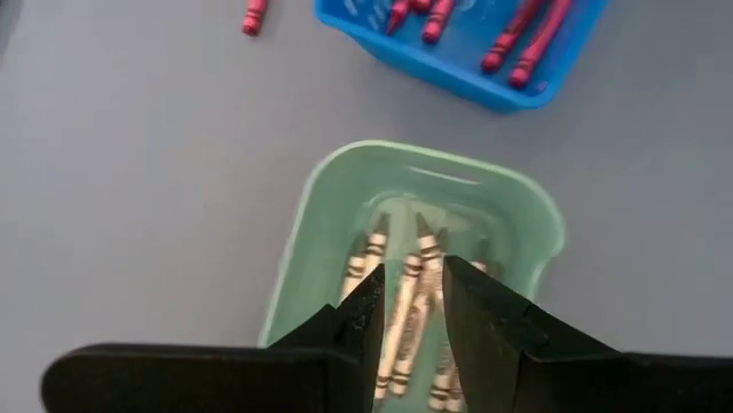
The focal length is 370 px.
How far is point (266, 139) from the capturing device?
0.760 feet

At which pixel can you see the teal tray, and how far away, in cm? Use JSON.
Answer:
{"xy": [332, 207], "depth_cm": 17.7}

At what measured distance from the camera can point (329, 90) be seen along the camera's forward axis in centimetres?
22.6

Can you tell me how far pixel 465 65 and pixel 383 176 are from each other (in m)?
0.083

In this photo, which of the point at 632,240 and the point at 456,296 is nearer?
the point at 456,296

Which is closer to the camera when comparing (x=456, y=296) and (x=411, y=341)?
(x=456, y=296)

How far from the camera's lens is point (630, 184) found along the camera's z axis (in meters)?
0.186

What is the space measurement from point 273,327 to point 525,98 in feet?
0.455

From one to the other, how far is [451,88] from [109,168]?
0.771 feet

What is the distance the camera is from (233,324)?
0.737 feet

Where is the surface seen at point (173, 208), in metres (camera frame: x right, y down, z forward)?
(-0.128, -0.001, 0.242)

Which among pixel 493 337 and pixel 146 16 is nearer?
pixel 493 337

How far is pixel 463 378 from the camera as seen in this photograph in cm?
8.7

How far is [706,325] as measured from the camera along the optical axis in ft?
0.568

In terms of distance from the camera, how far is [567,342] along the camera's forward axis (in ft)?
0.197

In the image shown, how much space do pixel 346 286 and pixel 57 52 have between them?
28.4cm

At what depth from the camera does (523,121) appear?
0.655 feet

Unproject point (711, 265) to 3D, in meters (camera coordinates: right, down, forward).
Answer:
(0.163, 0.026, 0.175)
